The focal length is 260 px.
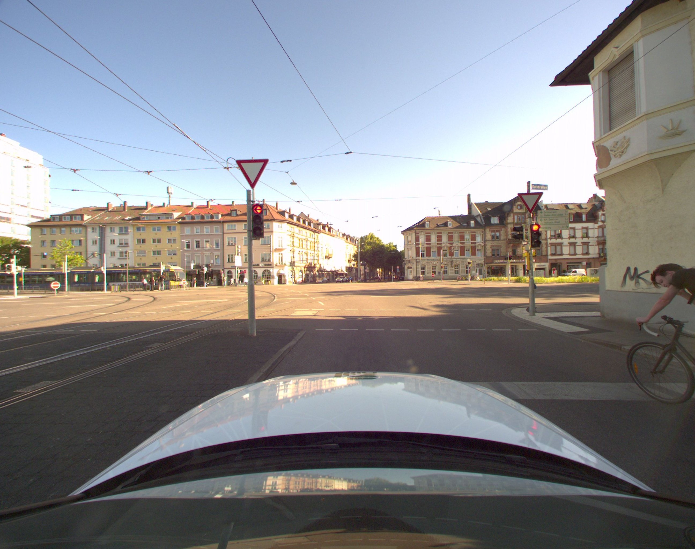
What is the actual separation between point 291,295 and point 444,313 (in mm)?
11747

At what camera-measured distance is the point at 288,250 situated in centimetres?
6056

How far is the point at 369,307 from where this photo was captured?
11.4 m

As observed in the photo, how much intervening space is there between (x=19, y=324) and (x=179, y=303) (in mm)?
5878

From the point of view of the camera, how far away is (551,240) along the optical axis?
56994 millimetres

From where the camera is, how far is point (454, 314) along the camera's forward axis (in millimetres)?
9354

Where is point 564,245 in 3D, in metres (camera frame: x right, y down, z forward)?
(46.42, -5.98, 56.87)

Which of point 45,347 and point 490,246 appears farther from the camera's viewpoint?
point 490,246

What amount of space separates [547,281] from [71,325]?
36.0 metres

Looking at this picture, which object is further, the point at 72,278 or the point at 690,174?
the point at 72,278

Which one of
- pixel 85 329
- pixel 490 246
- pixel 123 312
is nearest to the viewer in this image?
pixel 85 329

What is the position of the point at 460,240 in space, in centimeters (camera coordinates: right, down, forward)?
(2388, -708, 5739)

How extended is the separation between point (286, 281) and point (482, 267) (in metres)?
44.0

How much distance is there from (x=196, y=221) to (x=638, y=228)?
67072mm

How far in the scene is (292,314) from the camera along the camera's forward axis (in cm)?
939

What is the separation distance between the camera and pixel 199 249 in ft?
191

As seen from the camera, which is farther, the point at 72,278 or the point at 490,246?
the point at 490,246

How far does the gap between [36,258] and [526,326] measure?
9239 cm

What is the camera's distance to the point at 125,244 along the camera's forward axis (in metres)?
61.0

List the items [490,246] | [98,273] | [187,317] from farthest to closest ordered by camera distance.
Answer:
[490,246] → [98,273] → [187,317]

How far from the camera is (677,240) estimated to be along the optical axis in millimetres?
5890

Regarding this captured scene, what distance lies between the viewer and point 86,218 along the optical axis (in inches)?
2377

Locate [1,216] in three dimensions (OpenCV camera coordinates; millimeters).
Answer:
(-97411, -15384, 72170)
